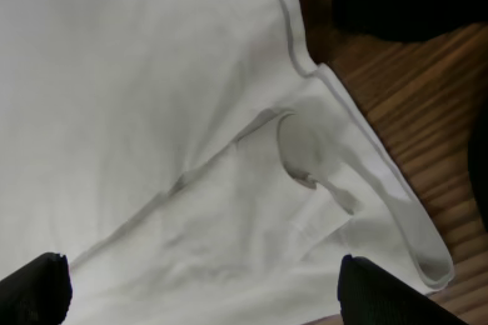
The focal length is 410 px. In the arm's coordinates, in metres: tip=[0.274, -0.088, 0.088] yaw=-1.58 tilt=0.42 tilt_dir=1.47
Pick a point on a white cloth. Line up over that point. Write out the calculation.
White cloth: pixel (66, 49)
Spot straight below the gripper: (298, 125)
Error right in the image: about -0.128 m
Error up in the image: about 0.022 m
Image right, in the arm's axes = (cos(yaw), sin(yaw)) = (cos(-1.58), sin(-1.58)) = (-0.009, -1.000)
Image up, in the arm's axes = (-sin(yaw), cos(yaw)) = (1.000, -0.009)
Move = error right * image right + error up * image up = -0.128 * (-0.009, -1.000) + 0.022 * (1.000, -0.009) = (0.023, 0.128) m
Goal = tip + move = (0.274, -0.088) + (0.023, 0.128) = (0.297, 0.040) m
Distance to move = sqrt(0.023^2 + 0.128^2) = 0.130 m
Already lined up (within 0.02 m)? 0.130 >= 0.02, so no
